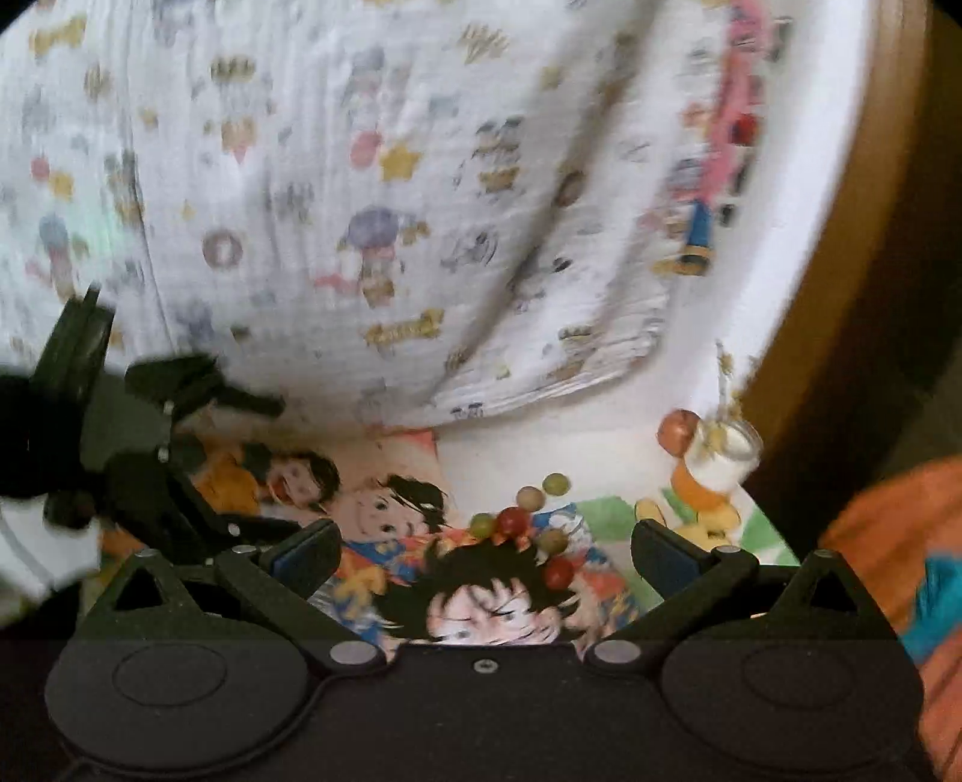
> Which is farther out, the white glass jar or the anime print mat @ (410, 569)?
white glass jar
